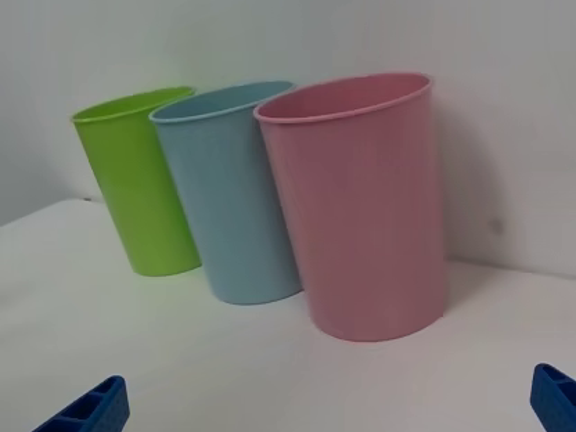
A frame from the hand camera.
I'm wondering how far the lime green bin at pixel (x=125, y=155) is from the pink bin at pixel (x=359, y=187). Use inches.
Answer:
13.7 in.
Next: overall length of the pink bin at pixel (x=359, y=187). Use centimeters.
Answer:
26.5 cm.
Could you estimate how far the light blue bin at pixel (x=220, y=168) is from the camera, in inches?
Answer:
21.6 in.
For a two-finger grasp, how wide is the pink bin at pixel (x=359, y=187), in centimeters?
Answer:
14.3 cm.
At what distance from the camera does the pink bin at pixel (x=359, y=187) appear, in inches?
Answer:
17.8 in.
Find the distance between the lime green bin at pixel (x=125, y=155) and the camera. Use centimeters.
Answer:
66.0 cm.
